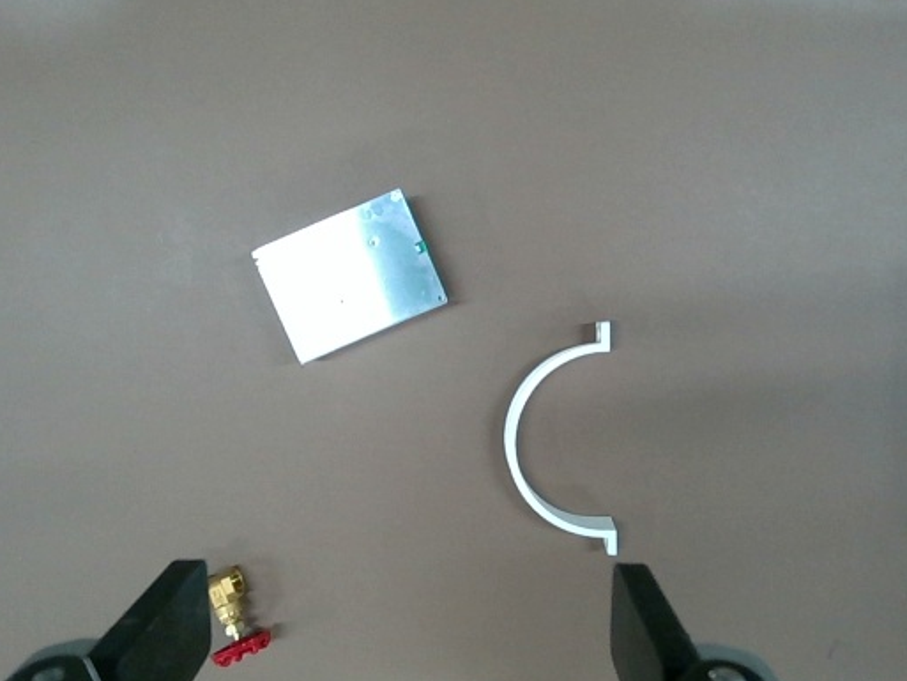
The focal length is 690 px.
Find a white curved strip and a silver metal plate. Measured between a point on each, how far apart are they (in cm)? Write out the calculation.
White curved strip: pixel (591, 527), depth ≈ 58.6 cm
Silver metal plate: pixel (354, 273), depth ≈ 55.0 cm
Offset in the image plane ≈ 29.1 cm
Depth offset = 58.6 - 55.0 = 3.6 cm
Straight-line distance = √(offset in the image plane² + depth offset²) = √(29.1² + 3.6²) = 29.3 cm
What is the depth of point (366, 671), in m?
0.62
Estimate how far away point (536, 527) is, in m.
0.61
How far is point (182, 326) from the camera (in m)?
0.59
